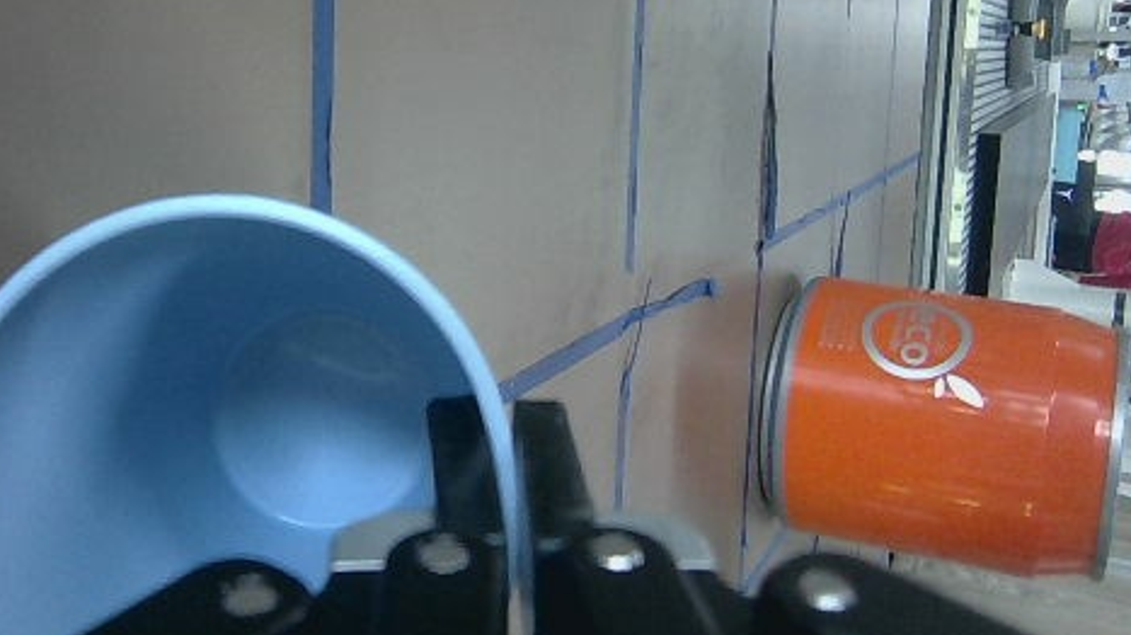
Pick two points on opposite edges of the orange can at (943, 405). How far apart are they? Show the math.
True size ~ 16.9 cm
Opposite edges: (922, 552), (959, 296)
Apparent size = sqrt((959 - 922)**2 + (552 - 296)**2) = 259 px
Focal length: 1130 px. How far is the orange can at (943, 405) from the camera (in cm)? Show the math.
Depth = focal length * true size / apparent size = 1130 * 16.9 / 259 = 73.7 cm
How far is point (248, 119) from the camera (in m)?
0.28
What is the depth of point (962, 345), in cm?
72.0
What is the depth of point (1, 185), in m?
0.22
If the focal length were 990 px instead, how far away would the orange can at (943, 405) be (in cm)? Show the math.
Depth = focal length * true size / apparent size = 990 * 16.9 / 259 = 64.6 cm
